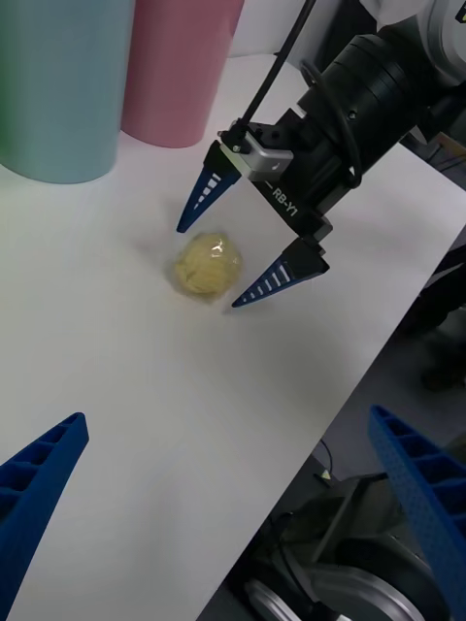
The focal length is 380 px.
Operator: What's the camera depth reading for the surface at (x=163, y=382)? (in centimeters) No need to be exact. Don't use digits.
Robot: thirty-five centimetres
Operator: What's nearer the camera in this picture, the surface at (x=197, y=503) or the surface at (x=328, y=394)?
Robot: the surface at (x=197, y=503)
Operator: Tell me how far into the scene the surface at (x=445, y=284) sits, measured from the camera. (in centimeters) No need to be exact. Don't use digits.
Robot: one hundred sixty-six centimetres
